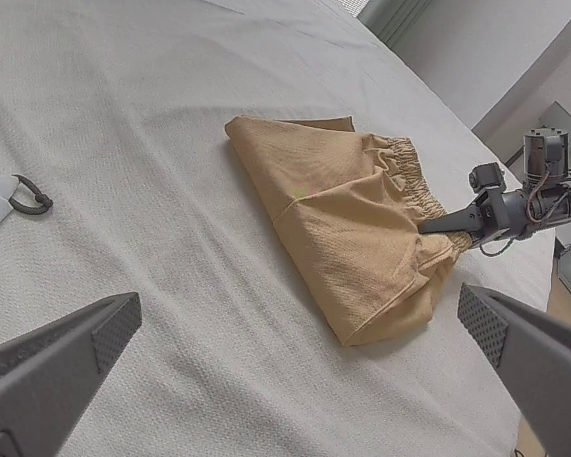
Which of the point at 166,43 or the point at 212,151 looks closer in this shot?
the point at 212,151

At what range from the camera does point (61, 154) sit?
221 millimetres

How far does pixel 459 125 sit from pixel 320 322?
101.0 centimetres

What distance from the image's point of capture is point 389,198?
37.7 centimetres

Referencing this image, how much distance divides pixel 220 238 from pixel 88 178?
108 mm

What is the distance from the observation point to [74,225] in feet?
0.672

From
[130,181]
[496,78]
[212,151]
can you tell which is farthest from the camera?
[496,78]

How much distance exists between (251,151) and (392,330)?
7.85 inches

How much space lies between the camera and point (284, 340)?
25.1 centimetres

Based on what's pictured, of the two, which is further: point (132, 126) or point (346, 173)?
point (346, 173)

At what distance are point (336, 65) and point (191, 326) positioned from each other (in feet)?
2.103

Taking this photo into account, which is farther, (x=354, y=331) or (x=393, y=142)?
(x=393, y=142)

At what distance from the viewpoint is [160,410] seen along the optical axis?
0.587 ft

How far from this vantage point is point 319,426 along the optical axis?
0.730 ft

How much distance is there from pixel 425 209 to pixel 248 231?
0.741 feet

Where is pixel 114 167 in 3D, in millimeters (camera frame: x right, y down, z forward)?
(-131, -41, 244)

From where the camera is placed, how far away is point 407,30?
186.7 cm

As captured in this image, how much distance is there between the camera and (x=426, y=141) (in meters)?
0.690

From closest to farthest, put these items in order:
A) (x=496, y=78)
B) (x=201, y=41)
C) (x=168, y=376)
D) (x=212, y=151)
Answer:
(x=168, y=376)
(x=212, y=151)
(x=201, y=41)
(x=496, y=78)

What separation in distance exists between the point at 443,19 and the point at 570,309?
6.666 ft

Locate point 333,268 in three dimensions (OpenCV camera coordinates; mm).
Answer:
(37, 31, 270)

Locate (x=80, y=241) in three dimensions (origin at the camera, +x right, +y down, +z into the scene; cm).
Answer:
(-12.9, 1.4, 20.3)

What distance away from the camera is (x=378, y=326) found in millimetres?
280
